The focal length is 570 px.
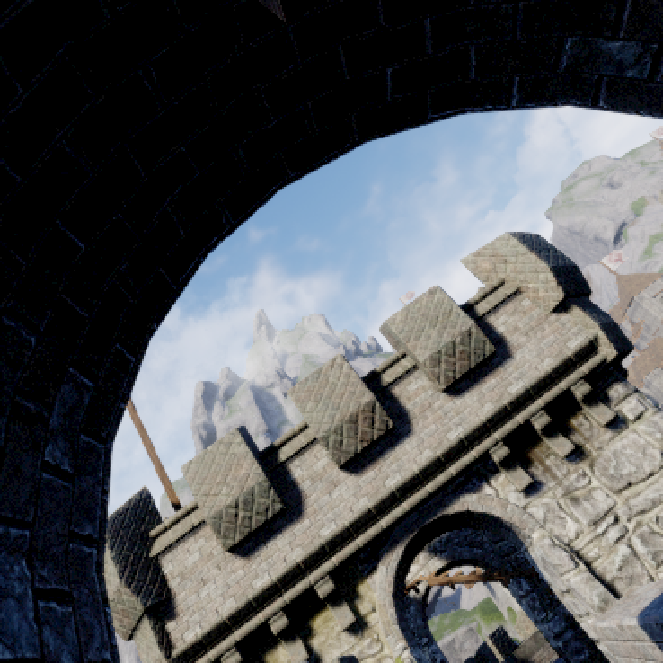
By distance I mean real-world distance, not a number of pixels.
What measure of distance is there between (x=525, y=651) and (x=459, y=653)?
60583 millimetres

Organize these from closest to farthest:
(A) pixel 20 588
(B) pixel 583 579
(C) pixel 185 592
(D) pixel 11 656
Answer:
(D) pixel 11 656 → (A) pixel 20 588 → (B) pixel 583 579 → (C) pixel 185 592

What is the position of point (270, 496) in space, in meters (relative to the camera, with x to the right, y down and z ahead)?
(-1.19, 3.03, 11.09)

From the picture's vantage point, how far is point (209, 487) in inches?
442

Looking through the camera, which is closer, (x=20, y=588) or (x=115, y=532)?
(x=20, y=588)

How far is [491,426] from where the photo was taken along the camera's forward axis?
37.2 ft

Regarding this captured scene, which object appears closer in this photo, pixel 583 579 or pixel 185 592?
pixel 583 579

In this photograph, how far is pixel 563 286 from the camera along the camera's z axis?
11.8 m

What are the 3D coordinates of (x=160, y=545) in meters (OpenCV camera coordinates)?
(-3.34, 4.06, 11.39)

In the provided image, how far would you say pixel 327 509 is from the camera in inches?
440

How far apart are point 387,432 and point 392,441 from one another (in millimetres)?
273

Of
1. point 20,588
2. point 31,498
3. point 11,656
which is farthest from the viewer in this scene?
point 31,498

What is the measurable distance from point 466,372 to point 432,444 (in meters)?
1.54

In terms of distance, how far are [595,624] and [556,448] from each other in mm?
2811

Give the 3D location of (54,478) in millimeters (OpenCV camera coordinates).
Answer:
(-840, 436, 1738)

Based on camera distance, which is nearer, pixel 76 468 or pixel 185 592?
pixel 76 468

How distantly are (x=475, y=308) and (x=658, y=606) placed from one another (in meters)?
6.49

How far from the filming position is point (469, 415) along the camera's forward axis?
1143 cm

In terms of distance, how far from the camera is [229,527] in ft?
36.0

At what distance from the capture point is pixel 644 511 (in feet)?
35.0

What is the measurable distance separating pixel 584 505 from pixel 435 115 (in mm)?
10105

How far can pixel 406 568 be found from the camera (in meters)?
12.3

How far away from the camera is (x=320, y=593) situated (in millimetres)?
10720
